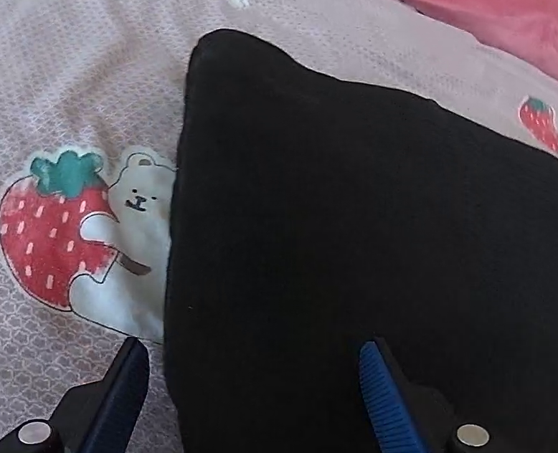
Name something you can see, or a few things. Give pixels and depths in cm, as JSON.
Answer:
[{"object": "folded garment", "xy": [395, 244], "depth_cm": 16.3}]

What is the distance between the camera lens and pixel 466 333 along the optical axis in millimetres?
153

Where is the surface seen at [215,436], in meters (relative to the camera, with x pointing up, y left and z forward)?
(-0.055, 0.016, 0.106)

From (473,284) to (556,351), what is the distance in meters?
0.057

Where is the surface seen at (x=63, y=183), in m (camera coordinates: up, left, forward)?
(0.017, 0.083, 0.157)

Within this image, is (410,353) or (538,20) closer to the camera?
(410,353)

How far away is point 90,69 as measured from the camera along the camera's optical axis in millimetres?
197

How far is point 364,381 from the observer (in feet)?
0.396

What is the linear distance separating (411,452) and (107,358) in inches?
3.64

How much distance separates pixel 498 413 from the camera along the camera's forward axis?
13.9 centimetres

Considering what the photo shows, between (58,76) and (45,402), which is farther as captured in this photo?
(58,76)

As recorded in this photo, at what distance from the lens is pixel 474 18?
0.417 m

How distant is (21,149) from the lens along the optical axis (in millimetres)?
158

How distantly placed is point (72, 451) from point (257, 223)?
0.095 m

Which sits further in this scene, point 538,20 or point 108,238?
point 538,20

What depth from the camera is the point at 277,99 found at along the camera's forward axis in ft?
0.602

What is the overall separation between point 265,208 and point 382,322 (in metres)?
0.055

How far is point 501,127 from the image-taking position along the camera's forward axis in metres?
0.331
